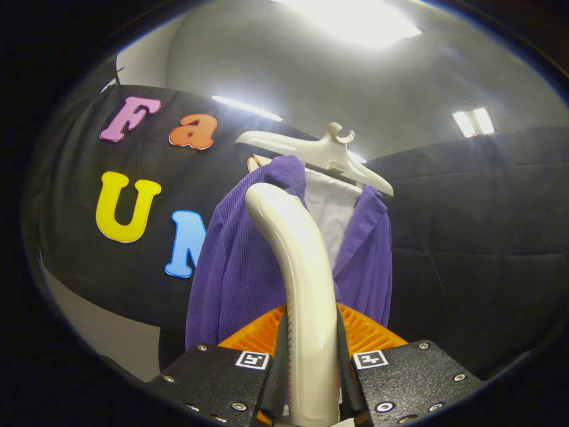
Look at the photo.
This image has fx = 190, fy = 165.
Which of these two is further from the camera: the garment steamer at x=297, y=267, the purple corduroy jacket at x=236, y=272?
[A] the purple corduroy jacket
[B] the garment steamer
[A]
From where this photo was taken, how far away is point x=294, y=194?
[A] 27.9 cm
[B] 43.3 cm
[A]
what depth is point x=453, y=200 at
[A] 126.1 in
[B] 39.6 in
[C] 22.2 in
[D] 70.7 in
[C]
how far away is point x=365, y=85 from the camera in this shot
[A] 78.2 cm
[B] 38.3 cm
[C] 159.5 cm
[C]
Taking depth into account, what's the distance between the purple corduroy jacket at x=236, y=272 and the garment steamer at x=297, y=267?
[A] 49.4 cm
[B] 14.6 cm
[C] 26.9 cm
[B]
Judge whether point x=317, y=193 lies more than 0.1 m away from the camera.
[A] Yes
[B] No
[A]
